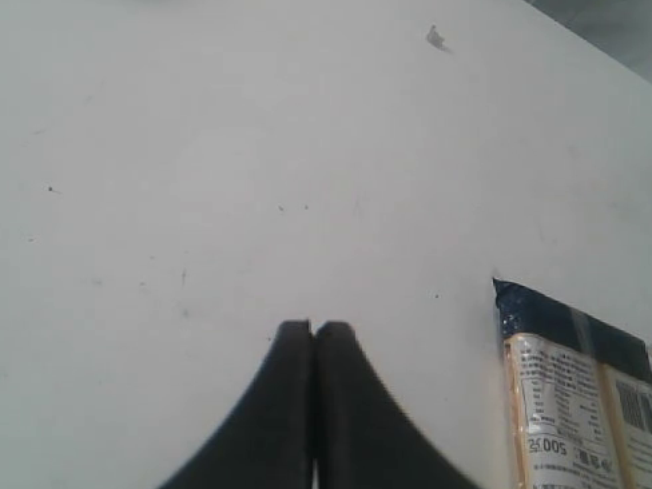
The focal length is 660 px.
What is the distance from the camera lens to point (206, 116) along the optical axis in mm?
338

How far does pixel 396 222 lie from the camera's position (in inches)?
14.11

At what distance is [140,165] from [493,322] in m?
0.194

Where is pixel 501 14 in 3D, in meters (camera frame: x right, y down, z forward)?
(0.164, -0.215, 0.606)

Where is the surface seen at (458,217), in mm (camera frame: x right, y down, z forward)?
(78, -16, 389)

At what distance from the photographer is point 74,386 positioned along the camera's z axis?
0.732 ft

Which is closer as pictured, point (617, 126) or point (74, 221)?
point (74, 221)

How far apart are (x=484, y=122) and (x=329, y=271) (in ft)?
0.714

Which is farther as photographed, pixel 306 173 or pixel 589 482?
pixel 306 173

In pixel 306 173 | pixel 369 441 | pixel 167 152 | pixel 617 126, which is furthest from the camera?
pixel 617 126

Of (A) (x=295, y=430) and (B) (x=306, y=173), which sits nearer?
(A) (x=295, y=430)

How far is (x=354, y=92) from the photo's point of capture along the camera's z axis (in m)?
0.417

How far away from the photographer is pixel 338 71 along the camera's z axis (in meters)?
0.424

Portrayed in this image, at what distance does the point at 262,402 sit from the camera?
0.292 ft

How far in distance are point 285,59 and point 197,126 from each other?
101 mm

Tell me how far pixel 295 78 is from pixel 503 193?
5.99 inches

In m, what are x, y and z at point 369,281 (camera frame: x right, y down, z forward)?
(0.021, 0.018, 0.321)

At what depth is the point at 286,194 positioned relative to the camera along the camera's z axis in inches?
13.03

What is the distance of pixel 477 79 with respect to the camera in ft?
1.656

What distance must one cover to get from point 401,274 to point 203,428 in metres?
0.137

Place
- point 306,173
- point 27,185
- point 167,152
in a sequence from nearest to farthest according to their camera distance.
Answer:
point 27,185 → point 167,152 → point 306,173

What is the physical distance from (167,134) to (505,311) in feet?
0.625

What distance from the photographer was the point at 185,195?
298 millimetres
